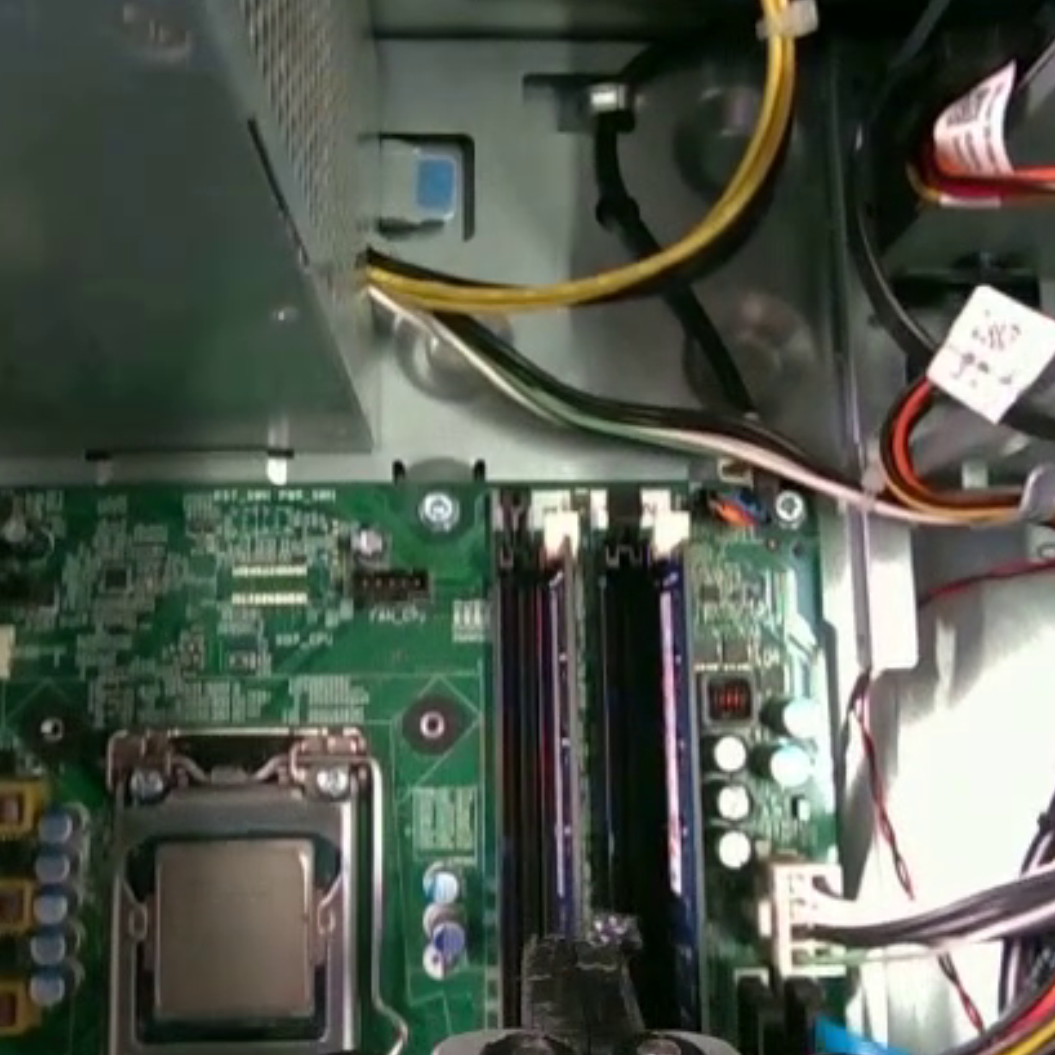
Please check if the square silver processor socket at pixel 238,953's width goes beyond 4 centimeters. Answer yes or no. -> no
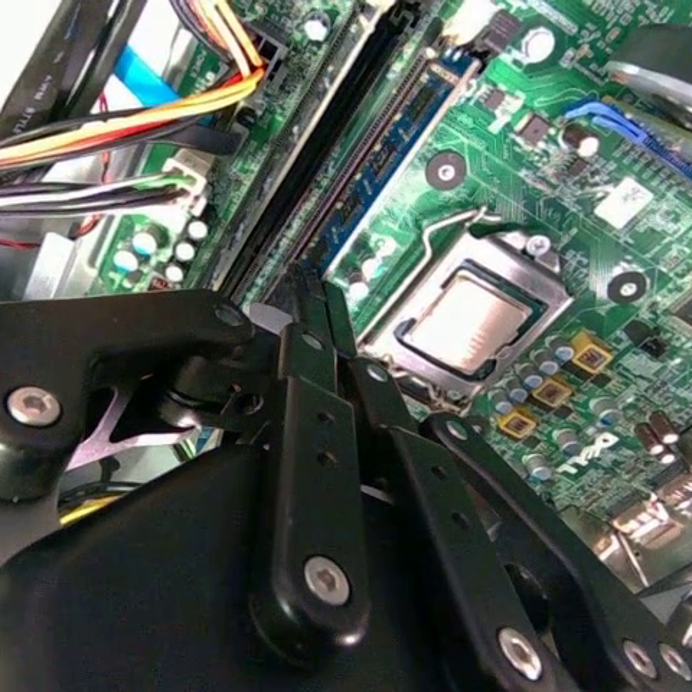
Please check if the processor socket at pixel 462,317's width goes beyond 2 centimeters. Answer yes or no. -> yes
